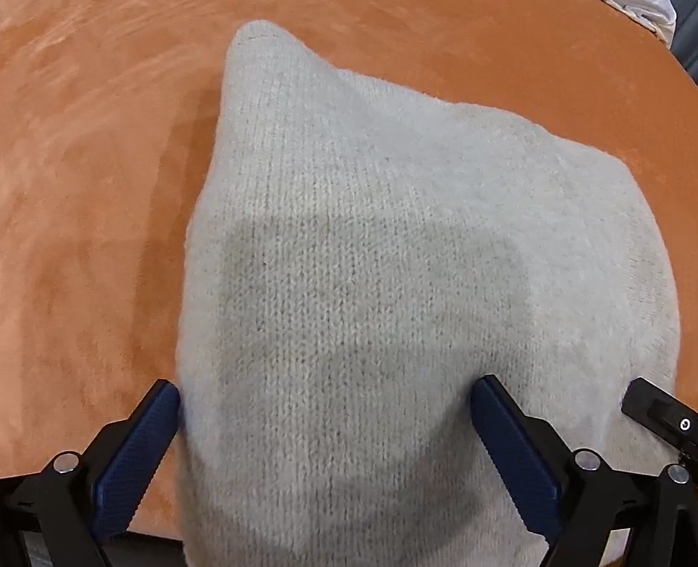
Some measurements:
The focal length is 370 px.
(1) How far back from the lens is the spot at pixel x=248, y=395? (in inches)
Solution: ~3.8 in
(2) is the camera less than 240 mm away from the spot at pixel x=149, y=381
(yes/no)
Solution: Yes
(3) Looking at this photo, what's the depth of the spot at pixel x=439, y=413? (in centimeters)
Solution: ~10.7 cm
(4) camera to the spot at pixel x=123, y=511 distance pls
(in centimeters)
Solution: ~6.1 cm
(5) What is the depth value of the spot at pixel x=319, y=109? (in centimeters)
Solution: ~13.1 cm
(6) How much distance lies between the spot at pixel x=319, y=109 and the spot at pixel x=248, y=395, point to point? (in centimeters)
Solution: ~10.4 cm
